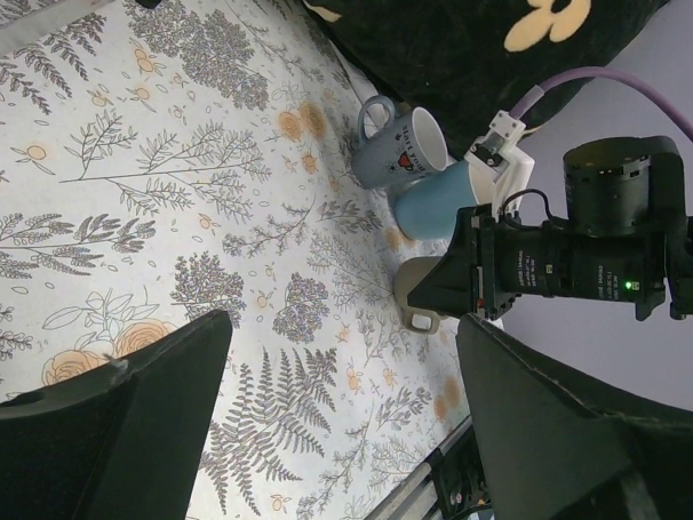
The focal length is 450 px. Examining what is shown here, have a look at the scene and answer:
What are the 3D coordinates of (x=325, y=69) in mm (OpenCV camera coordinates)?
(-24, -213, 497)

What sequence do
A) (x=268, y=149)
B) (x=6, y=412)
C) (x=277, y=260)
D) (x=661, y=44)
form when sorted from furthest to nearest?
(x=661, y=44) > (x=268, y=149) > (x=277, y=260) > (x=6, y=412)

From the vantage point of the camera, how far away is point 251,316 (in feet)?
1.081

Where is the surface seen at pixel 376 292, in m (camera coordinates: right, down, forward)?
(0.032, 0.034, 0.467)

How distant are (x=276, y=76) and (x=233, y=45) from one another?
4.9cm

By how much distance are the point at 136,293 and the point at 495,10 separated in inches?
15.97

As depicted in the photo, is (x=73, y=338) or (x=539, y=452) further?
(x=73, y=338)

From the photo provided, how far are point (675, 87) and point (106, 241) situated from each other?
2.471ft

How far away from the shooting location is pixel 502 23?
0.439 meters

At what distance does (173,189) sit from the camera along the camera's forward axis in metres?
0.305

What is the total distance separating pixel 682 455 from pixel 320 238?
14.79 inches

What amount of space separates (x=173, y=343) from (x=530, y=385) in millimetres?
84

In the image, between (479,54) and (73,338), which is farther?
(479,54)

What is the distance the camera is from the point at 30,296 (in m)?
0.223

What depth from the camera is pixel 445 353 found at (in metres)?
0.552

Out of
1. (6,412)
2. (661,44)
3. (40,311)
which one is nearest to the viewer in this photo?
(6,412)

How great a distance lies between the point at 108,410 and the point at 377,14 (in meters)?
0.428

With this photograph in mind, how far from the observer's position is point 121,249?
10.47 inches

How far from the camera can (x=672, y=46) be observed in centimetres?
62.7

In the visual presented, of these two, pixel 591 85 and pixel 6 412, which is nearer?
pixel 6 412

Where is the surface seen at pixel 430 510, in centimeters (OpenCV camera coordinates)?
(8.6, 25.6, 44.6)

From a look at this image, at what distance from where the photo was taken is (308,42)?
1.584 ft

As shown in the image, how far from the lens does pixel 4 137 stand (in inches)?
9.11
